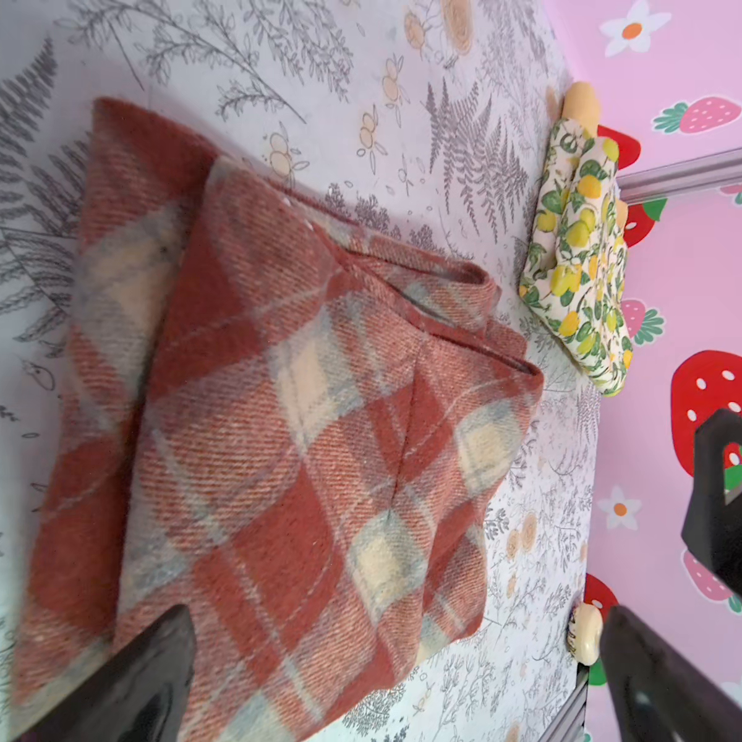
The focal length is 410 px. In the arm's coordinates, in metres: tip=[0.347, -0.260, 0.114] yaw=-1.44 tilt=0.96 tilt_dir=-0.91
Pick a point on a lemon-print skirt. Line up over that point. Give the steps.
Lemon-print skirt: pixel (572, 279)
Where the gripper would land: (251, 557)
Offset right in the image ≈ 0.302 m
Offset up in the image ≈ 0.130 m
Image right, in the arm's axes = (cos(yaw), sin(yaw)) = (cos(-1.44), sin(-1.44)) = (0.130, -0.991)
Image up, in the arm's axes = (-sin(yaw), cos(yaw)) = (0.991, 0.130)
Move = offset right × image right + offset up × image up = 0.302 × (0.130, -0.991) + 0.130 × (0.991, 0.130) = (0.168, -0.282) m
Target = tip + move = (0.347, -0.260) + (0.168, -0.282) = (0.515, -0.542) m
Distance to move = √(0.168² + (-0.282)²) = 0.328 m
Lined up before the move (within 0.02 m)? 0.328 ≥ 0.02, so no
